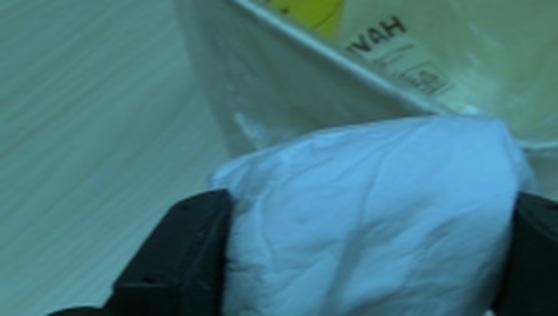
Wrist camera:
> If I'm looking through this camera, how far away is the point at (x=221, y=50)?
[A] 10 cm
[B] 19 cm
B
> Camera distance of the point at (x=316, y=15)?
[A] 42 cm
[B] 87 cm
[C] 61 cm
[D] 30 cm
D
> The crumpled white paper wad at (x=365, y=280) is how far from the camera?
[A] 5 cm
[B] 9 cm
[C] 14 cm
B
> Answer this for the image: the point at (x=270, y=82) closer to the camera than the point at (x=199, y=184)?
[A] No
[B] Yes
B
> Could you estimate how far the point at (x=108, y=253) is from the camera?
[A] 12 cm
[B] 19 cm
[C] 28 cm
C
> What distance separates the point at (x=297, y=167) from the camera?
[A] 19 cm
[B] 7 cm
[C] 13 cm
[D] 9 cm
D
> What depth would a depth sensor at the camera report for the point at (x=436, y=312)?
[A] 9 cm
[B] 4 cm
A
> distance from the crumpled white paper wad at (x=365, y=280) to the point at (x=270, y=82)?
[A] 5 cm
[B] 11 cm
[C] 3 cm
B
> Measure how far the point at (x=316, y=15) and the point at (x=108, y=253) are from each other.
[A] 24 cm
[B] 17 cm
B
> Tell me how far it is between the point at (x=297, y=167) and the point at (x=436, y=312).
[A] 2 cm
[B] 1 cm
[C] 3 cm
C
